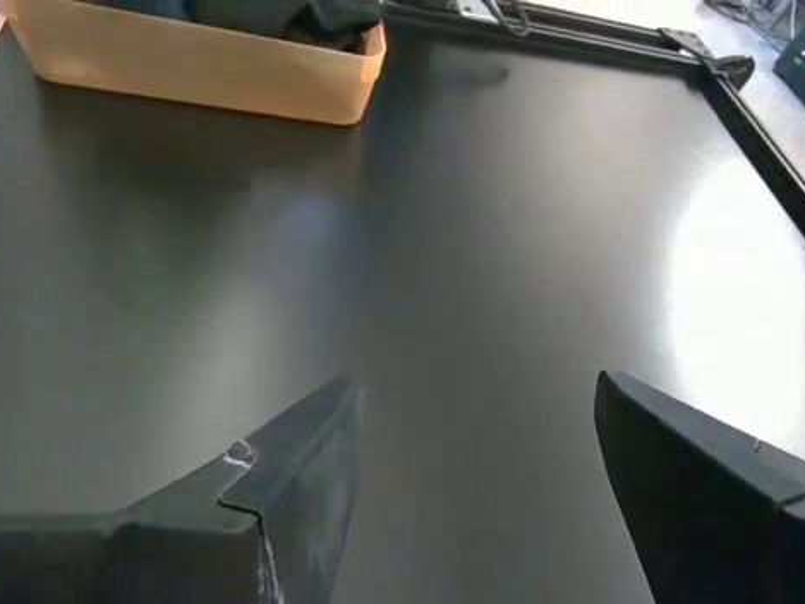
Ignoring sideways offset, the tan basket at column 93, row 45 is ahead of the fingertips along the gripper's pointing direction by 0.31 m.
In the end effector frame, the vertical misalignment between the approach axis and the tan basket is 0.09 m up.
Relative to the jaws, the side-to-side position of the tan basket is 0.24 m to the left.
